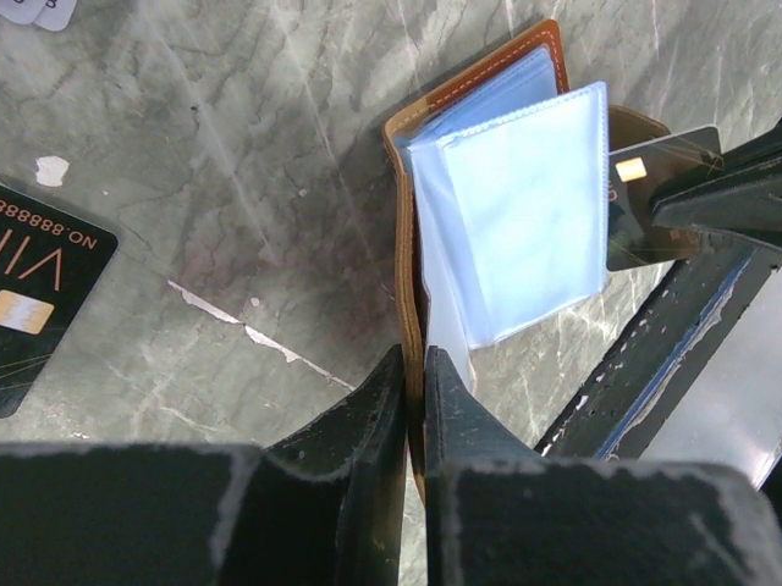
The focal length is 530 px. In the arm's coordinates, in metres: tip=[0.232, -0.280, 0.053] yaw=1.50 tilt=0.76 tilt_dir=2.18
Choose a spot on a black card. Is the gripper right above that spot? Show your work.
Black card: at (17, 256)
Spot straight below the gripper: (347, 302)
Offset right in the image ≈ -0.083 m
Offset up in the image ≈ 0.037 m
Image right, in the arm's axes = (cos(yaw), sin(yaw)) = (cos(1.50), sin(1.50)) = (0.071, 0.997)
Image up, in the arm's axes = (-sin(yaw), cos(yaw)) = (-0.997, 0.071)
Move = offset right * image right + offset up * image up = -0.083 * (0.071, 0.997) + 0.037 * (-0.997, 0.071) = (-0.043, -0.080) m
Target = tip + move = (0.232, -0.280) + (-0.043, -0.080) = (0.189, -0.360) m
Length of the move = sqrt((-0.043)^2 + (-0.080)^2) = 0.091 m
Lined up (within 0.02 m)? 0.091 >= 0.02, so no
